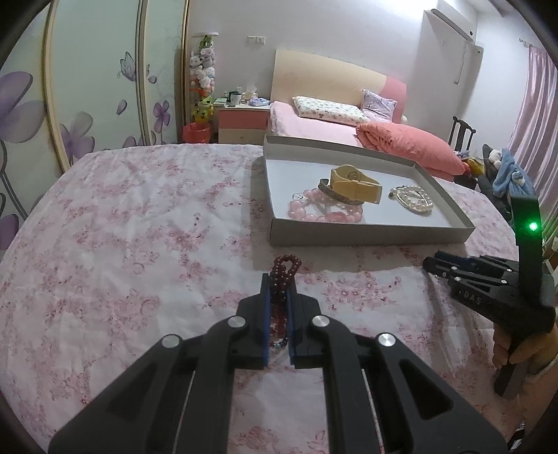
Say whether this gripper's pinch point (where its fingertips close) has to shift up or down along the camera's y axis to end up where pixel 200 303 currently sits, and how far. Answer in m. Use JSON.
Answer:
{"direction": "down", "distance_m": 0.026}

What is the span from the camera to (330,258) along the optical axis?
0.692 feet

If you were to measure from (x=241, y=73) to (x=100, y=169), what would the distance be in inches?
77.99

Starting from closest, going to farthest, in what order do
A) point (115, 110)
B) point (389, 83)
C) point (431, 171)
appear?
1. point (115, 110)
2. point (431, 171)
3. point (389, 83)

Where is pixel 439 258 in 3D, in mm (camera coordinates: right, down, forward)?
(199, 38, 209)

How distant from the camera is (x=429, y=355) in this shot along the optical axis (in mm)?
136

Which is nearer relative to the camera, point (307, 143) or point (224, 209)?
point (224, 209)

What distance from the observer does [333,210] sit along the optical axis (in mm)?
261

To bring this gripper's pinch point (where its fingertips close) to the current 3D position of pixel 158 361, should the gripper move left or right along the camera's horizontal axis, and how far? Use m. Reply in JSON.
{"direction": "left", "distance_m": 0.036}

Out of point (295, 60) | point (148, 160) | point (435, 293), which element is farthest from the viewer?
point (295, 60)

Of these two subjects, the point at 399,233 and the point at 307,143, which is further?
the point at 307,143

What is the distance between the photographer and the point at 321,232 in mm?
202

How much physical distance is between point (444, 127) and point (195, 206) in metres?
3.387

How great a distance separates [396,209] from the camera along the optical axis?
0.292m

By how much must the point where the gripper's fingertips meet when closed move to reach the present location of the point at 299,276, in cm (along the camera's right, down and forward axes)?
(1.9, 0.9, 6.0)

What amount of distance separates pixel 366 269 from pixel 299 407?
0.483 feet

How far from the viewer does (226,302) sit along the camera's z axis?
162 millimetres

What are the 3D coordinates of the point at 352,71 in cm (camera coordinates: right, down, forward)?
(74.4, -158.8, 165.6)

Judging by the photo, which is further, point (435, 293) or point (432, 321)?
point (435, 293)

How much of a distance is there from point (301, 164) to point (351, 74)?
2.097m

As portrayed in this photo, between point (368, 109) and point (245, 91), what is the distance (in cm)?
127.3

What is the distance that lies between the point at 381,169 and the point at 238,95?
1.811m

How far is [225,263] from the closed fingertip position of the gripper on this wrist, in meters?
0.077

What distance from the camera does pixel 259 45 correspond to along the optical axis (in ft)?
4.898

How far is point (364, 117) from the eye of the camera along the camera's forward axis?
1631 mm

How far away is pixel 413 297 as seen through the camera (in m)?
0.184

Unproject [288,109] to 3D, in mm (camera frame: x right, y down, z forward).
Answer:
(91, -1055, 1712)
